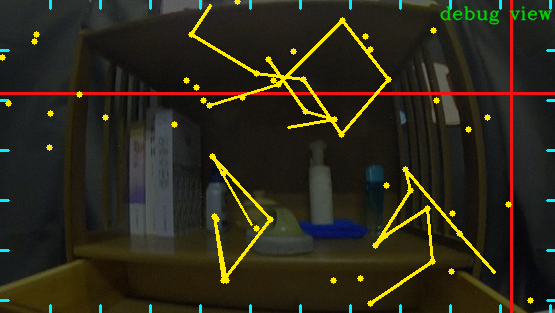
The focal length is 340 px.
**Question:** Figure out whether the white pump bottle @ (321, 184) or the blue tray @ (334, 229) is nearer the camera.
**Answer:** The blue tray

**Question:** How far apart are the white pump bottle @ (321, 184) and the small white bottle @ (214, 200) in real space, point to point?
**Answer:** ~20 centimeters

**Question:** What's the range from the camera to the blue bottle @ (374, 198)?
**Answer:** ~62 centimeters

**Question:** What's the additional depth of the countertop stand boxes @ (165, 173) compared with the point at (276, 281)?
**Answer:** ~9 centimeters

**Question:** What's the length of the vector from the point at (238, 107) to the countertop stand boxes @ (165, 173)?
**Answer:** ~30 centimeters

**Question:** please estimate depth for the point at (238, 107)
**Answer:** ~77 centimeters

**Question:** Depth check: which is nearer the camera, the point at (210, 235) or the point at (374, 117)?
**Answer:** The point at (210, 235)

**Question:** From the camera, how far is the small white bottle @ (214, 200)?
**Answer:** ~60 centimeters

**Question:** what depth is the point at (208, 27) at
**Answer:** ~49 centimeters

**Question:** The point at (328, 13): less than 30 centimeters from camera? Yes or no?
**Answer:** No

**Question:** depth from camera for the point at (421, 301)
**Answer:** ~44 centimeters

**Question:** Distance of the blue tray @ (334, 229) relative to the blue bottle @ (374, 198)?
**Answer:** ~12 centimeters

